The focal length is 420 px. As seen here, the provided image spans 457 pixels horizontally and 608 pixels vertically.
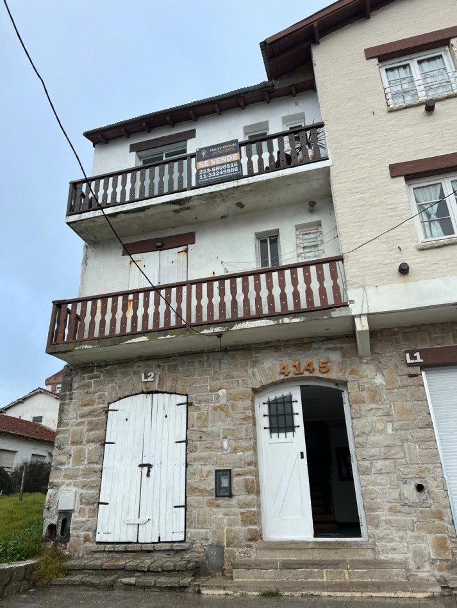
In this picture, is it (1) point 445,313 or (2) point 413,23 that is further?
(2) point 413,23

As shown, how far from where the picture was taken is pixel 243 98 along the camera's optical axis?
10.1 meters

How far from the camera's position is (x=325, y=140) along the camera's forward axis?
8320 millimetres

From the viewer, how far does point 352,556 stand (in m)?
5.94

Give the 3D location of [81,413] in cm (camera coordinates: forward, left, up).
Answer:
(818, 286, -214)

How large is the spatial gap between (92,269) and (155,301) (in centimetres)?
264

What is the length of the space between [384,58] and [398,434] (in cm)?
733

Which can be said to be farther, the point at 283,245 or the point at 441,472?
the point at 283,245

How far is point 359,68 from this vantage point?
8562mm

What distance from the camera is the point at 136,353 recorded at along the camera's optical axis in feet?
26.8

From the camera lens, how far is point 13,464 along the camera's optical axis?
18.1 metres

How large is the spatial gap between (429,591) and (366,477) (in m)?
1.53

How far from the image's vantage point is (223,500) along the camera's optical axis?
22.6 ft

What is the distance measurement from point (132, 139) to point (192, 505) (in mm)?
8936

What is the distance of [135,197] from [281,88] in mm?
4312

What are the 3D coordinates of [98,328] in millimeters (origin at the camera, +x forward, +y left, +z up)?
(8242, 2553, -484)

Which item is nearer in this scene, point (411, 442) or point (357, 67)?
point (411, 442)

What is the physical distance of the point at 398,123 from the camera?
7.79 m

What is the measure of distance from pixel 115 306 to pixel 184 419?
2.51 m

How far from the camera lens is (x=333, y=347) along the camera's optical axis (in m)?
7.30

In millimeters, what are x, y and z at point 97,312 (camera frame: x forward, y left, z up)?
(8328, 2605, -159)

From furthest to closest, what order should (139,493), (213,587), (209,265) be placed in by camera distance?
(209,265)
(139,493)
(213,587)

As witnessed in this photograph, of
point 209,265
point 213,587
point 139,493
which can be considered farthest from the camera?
point 209,265
